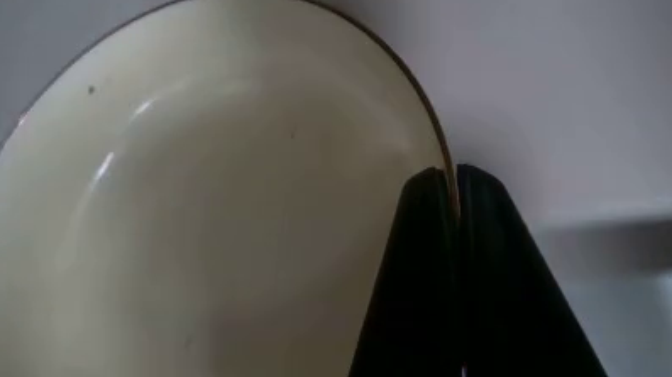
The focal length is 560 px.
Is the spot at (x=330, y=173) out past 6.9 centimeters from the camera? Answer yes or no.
Yes.

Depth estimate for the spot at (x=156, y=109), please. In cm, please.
20.1

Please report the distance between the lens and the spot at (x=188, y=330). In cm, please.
18.4

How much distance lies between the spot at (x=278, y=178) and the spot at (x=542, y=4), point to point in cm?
14.4

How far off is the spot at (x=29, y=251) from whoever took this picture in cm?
19.8

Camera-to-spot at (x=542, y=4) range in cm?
23.4

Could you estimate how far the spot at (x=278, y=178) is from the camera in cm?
18.2

